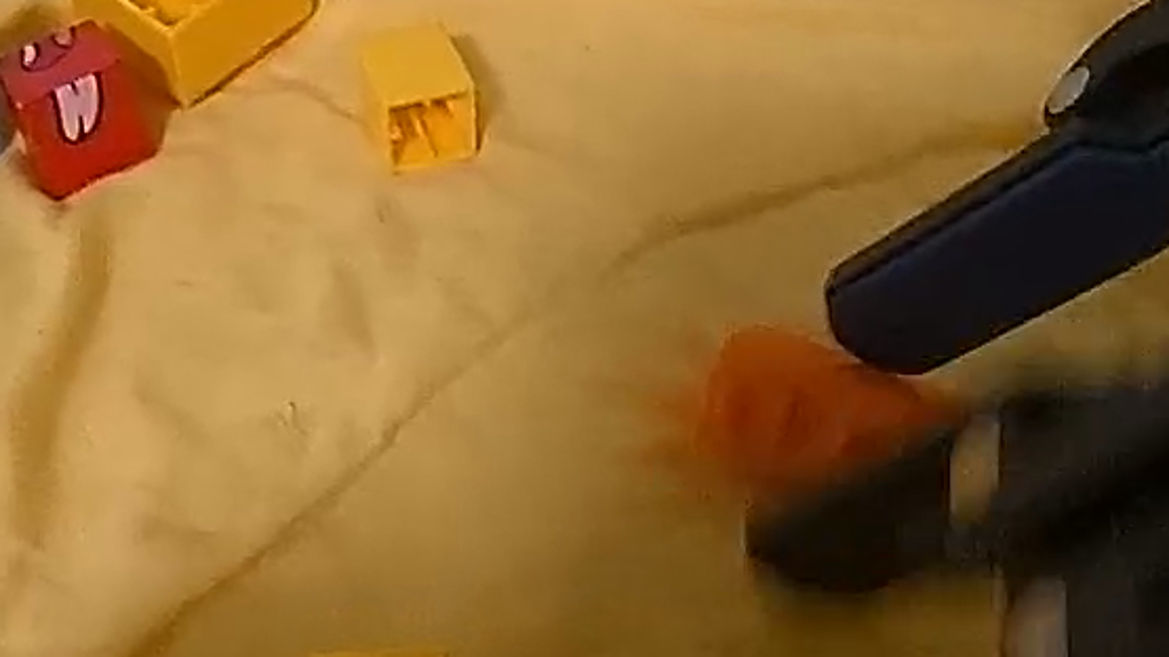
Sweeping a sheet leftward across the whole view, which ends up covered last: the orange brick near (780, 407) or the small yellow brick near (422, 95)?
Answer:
the small yellow brick
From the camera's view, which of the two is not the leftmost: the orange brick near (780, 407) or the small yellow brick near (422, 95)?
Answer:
the orange brick
